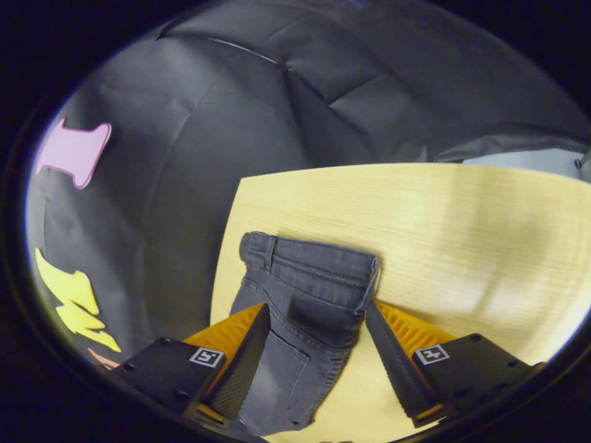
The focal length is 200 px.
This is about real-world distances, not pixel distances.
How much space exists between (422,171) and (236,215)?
1.340 feet

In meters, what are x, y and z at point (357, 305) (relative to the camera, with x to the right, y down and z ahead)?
(0.045, 0.070, 0.128)

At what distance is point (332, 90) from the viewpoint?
536 millimetres

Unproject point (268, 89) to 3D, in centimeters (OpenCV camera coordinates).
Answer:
(-9.5, -44.4, 46.3)

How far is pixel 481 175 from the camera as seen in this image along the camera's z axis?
0.290ft

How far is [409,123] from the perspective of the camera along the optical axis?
58.1cm

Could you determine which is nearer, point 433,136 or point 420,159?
point 433,136

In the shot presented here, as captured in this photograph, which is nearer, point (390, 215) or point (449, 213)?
point (449, 213)

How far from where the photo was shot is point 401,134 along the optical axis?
0.640m

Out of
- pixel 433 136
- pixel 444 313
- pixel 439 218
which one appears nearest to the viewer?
pixel 444 313

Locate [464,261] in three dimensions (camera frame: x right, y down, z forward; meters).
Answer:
(0.107, 0.029, 0.090)

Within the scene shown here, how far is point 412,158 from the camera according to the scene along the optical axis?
0.742 metres

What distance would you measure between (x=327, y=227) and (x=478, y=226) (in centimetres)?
14.1

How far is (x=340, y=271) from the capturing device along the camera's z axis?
14.6 centimetres

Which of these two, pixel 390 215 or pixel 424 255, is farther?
pixel 390 215

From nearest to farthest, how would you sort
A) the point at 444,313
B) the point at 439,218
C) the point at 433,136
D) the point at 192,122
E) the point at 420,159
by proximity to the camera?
the point at 444,313
the point at 439,218
the point at 192,122
the point at 433,136
the point at 420,159

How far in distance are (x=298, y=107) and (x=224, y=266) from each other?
0.566m

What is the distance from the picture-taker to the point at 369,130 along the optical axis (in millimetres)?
662

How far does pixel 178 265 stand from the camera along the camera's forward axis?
44.6cm

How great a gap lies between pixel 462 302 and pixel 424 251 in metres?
0.051

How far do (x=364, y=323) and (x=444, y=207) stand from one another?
118 millimetres

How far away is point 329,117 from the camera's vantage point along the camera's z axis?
0.620 m

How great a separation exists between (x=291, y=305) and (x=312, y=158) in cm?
52.4
